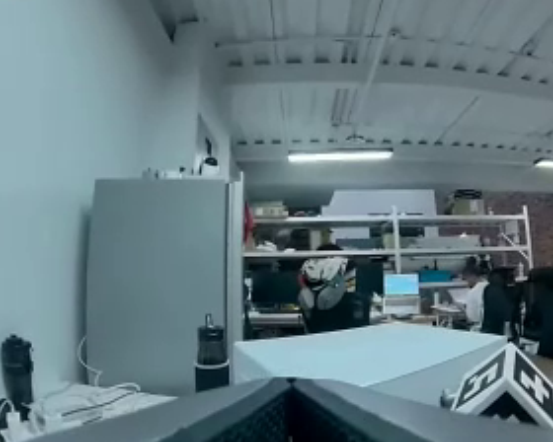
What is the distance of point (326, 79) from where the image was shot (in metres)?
2.342

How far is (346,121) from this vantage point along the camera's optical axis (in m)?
3.351

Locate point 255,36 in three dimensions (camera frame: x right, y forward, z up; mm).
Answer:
(-164, 2107, 1421)

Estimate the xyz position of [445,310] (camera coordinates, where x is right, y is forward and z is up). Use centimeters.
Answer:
(188.7, 297.4, -99.5)

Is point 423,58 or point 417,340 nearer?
point 417,340

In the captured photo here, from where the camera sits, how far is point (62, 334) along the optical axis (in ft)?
2.938

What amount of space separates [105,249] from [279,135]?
120.72 inches

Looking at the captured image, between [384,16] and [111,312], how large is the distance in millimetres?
2391

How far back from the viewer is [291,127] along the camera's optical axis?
3540 mm

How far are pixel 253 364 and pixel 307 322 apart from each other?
1.547 metres

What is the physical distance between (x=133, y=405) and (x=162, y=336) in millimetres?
244

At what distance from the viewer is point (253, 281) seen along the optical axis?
3.343m

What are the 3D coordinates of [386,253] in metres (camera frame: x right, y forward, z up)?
(1.323, 3.456, -0.388)

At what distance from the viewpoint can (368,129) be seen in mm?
3530

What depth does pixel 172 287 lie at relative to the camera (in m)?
0.965

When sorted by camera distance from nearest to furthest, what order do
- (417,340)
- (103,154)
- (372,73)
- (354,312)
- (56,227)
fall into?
(417,340) < (56,227) < (103,154) < (354,312) < (372,73)

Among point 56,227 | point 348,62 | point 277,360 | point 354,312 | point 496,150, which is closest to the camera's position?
point 277,360

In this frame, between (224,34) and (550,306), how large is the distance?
9.585 ft

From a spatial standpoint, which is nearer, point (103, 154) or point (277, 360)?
point (277, 360)

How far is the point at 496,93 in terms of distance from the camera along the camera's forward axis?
87.61 inches

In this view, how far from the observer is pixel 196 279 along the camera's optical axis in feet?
3.209

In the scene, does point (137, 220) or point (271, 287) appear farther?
point (271, 287)

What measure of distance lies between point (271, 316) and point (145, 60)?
248.1cm
